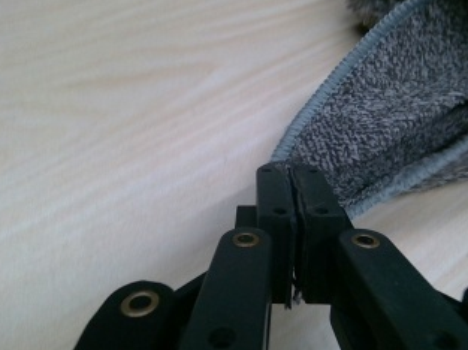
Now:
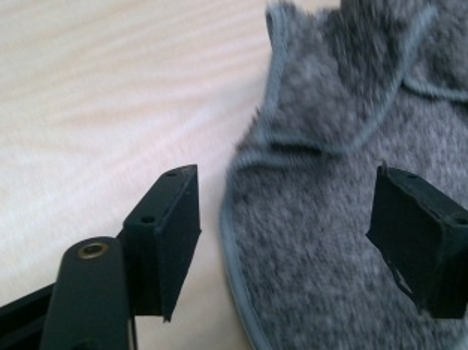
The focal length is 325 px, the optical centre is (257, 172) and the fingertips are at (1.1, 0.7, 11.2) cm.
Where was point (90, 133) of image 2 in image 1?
[96, 96]
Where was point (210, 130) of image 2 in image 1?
[223, 93]
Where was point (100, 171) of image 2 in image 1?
[107, 131]
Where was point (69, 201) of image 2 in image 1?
[73, 161]
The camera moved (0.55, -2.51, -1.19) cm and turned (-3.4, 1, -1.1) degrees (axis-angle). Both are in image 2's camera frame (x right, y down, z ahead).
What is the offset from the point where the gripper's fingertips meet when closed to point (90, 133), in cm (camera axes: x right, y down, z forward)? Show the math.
Match in image 1: (96, 96)
Lens distortion: small
Corrected for the turn = (96, 96) rotated by (3.4, -1, 1.1) degrees = (88, 71)
Disparity in y = 71 - 133 = -62 px
Pixels from centre = 71 - 172 = -101 px
Depth = (focal length · move down - pixels from centre · move ahead) / disparity = (325 · (-2.51) - (-101) · (-1.19)) / (-62) = (-815.75 - 120.19) / (-62) = -935.94 / (-62) = 15.1 cm
Right of the camera = (x - centre x) · depth / focal length = (90 - 257) · 15.1 / 325 = -7.8 cm
Down from the camera = (y - centre y) · depth / focal length = (133 - 172) · 15.1 / 325 = -1.8 cm
Offset = (right, down, depth) - fingertips = (-7.8, -1.8, 15.1) - (1.1, 0.7, 11.2) = (-8.9, -2.5, 3.9) cm
Between the fingers? no
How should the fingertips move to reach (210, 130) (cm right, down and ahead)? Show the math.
Match in image 1: (223, 93)
Lens distortion: small
Corrected for the turn = (223, 93) rotated by (3.4, -1, 1.1) degrees = (218, 71)
Disparity in y = 71 - 130 = -59 px
Pixels from centre = 71 - 172 = -101 px
Depth = (focal length · move down - pixels from centre · move ahead) / disparity = (325 · (-2.51) - (-101) · (-1.19)) / (-59) = (-815.75 - 120.19) / (-59) = -935.94 / (-59) = 15.9 cm
Right of the camera = (x - centre x) · depth / focal length = (210 - 257) · 15.9 / 325 = -2.3 cm
Down from the camera = (y - centre y) · depth / focal length = (130 - 172) · 15.9 / 325 = -2.1 cm
Offset = (right, down, depth) - fingertips = (-2.3, -2.1, 15.9) - (1.1, 0.7, 11.2) = (-3.4, -2.8, 4.7) cm
Between the fingers? no
